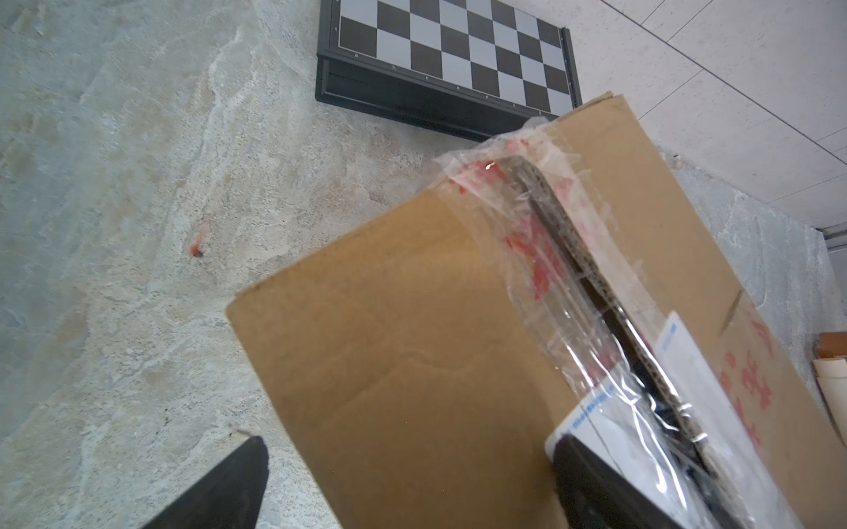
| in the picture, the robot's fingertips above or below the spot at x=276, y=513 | above |
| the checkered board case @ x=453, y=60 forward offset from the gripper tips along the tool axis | 238mm |
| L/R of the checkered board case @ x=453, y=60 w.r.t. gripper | right |
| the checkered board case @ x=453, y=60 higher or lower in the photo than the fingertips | higher |
